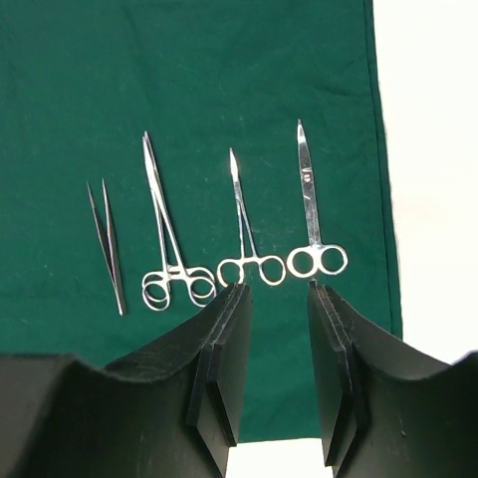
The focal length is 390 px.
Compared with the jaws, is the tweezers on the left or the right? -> left
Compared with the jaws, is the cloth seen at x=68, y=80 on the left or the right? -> left
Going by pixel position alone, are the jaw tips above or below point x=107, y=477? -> above
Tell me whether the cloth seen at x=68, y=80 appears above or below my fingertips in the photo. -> above
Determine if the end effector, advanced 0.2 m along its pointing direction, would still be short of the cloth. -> yep
